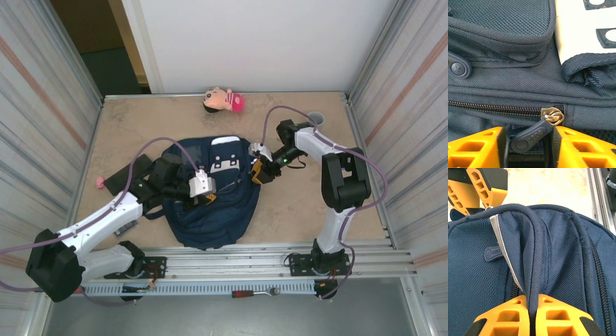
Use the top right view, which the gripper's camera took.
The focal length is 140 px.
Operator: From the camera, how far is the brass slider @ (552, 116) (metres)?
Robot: 0.092m
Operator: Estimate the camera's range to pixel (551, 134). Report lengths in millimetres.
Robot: 94mm
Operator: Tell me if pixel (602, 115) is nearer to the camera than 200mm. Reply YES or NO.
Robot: YES
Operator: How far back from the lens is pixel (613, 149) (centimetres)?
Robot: 6.3cm
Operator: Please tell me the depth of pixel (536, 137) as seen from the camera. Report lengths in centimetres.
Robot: 8.8cm
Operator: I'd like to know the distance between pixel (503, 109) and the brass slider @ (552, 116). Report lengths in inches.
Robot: 1.4in
